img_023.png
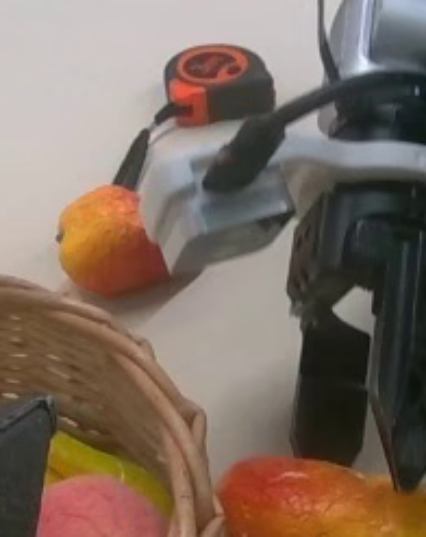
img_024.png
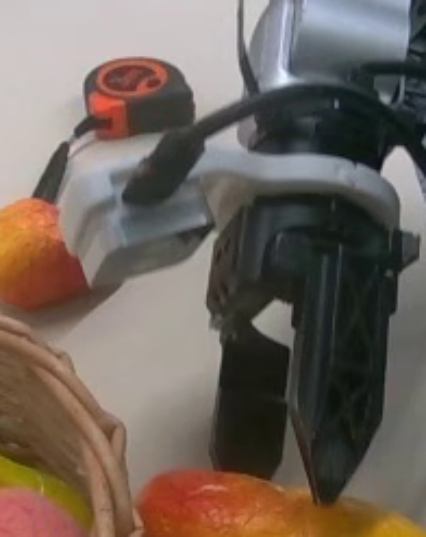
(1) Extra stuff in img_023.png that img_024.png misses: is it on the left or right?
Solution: left
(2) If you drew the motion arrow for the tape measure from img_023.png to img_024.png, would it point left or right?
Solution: left
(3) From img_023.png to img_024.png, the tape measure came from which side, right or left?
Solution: right
